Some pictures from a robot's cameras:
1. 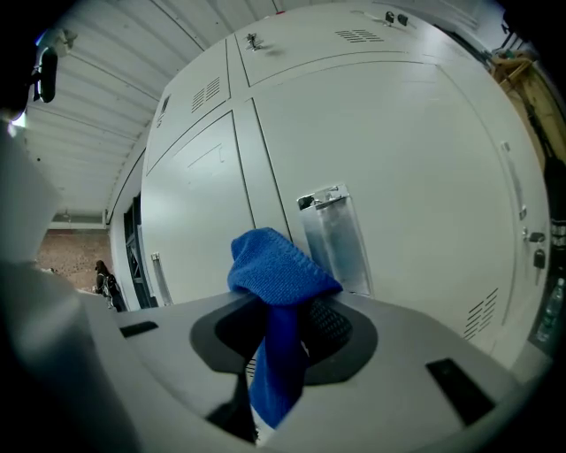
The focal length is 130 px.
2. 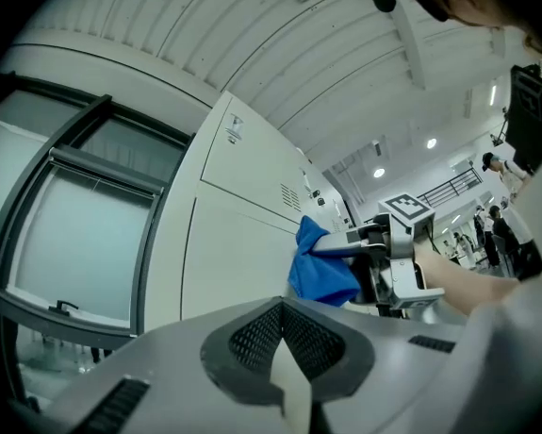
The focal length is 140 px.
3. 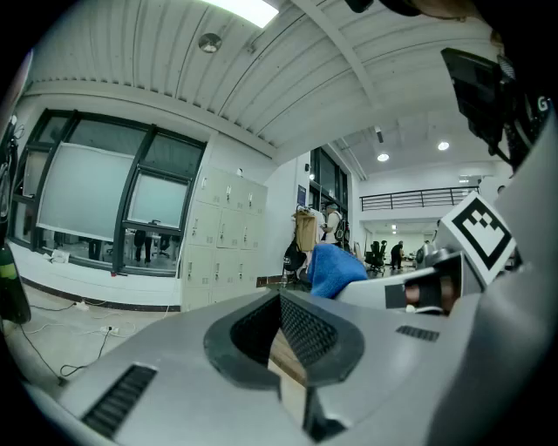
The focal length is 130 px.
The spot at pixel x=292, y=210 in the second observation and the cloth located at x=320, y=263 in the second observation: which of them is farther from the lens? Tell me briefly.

I think the spot at pixel x=292, y=210 in the second observation.

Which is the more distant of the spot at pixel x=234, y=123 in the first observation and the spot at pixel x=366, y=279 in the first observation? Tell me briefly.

Looks like the spot at pixel x=234, y=123 in the first observation.

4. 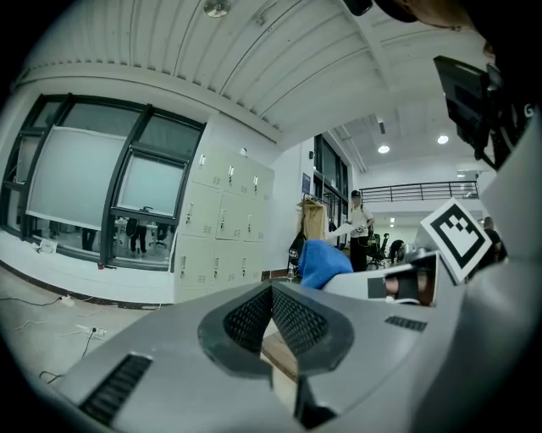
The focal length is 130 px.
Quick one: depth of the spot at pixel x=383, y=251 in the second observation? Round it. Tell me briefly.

About 15 centimeters.

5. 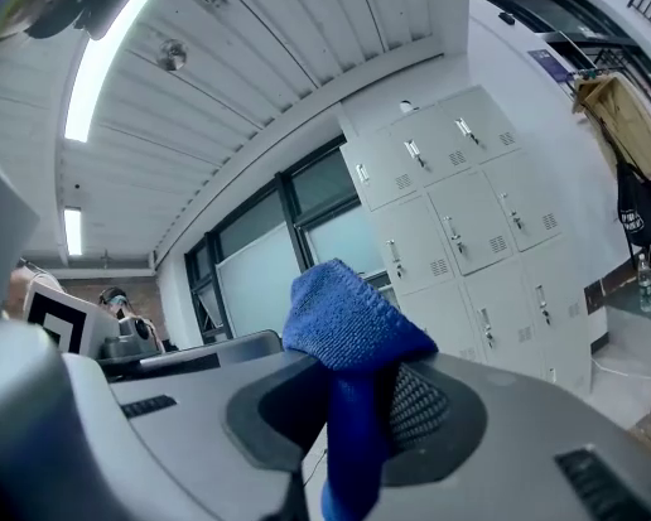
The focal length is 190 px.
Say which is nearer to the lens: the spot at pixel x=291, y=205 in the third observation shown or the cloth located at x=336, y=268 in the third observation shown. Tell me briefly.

The cloth located at x=336, y=268 in the third observation shown is closer.

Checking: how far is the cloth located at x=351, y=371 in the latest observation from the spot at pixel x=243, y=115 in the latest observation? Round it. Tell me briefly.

About 231 centimeters apart.

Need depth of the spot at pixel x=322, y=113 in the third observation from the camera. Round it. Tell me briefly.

The camera is 150 centimeters from the spot at pixel x=322, y=113 in the third observation.

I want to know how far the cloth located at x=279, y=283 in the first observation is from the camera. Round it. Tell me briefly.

Looks like 8 centimeters.

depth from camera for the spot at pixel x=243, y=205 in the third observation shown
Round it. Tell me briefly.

Roughly 162 centimeters from the viewpoint.

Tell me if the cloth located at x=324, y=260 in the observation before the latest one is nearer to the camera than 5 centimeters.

No

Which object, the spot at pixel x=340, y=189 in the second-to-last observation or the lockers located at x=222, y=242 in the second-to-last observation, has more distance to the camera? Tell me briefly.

The spot at pixel x=340, y=189 in the second-to-last observation is more distant.

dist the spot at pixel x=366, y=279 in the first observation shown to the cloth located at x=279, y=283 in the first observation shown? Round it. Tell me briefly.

Close to 7 centimeters.

